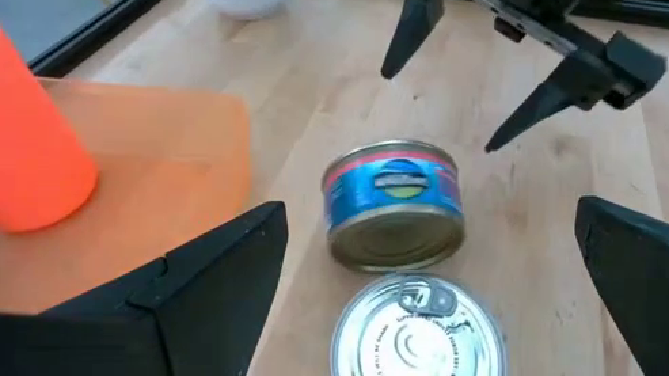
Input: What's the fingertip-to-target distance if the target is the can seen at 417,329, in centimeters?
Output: 13.9 centimeters
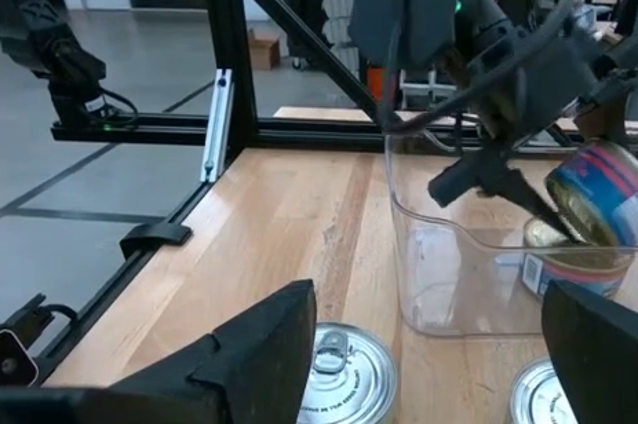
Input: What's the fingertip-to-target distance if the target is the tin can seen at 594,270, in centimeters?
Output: 21.5 centimeters
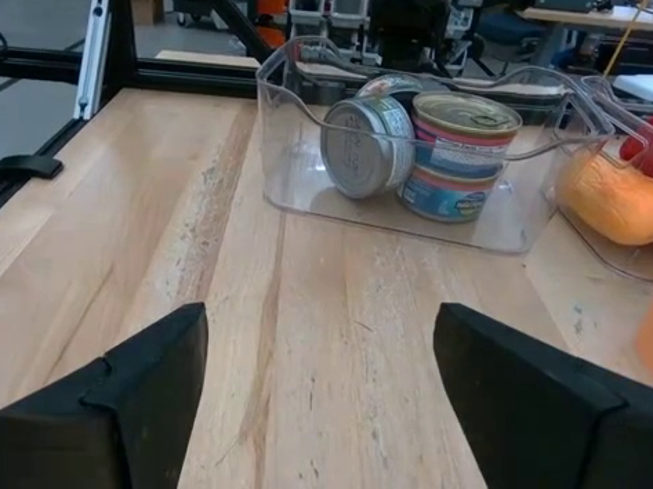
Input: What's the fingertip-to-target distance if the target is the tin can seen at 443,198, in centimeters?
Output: 30.8 centimeters
